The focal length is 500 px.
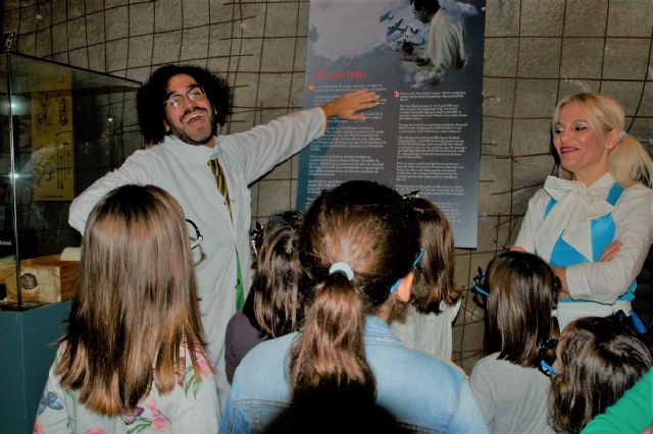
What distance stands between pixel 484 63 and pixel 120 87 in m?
2.04

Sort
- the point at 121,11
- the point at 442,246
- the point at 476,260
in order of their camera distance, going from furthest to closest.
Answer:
the point at 121,11, the point at 476,260, the point at 442,246

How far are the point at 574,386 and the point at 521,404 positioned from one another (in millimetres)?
248

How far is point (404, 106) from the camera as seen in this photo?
248 cm

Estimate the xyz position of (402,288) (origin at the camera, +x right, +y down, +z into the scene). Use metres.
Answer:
(0.17, 0.16, 1.09)

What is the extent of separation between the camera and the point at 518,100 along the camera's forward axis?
7.90 ft

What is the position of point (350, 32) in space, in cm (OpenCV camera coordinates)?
(12, -95, 257)

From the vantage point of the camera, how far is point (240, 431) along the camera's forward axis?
3.58ft

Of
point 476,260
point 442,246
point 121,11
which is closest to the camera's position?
point 442,246

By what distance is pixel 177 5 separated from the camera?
9.43ft

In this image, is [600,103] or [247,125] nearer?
[600,103]

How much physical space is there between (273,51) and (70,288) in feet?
5.24

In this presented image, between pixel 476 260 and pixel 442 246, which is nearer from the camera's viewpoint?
pixel 442 246

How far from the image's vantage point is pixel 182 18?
287 cm

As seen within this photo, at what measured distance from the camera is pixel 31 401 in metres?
2.13

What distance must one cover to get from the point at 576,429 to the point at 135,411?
1.16 meters

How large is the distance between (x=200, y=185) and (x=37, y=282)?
85 centimetres

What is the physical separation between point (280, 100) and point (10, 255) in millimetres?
1496

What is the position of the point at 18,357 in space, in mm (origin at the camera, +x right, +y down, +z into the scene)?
(-1303, 594, 2117)

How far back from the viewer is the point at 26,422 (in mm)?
2135

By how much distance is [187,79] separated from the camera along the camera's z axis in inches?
98.7

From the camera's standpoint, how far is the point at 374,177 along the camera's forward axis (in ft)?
8.32
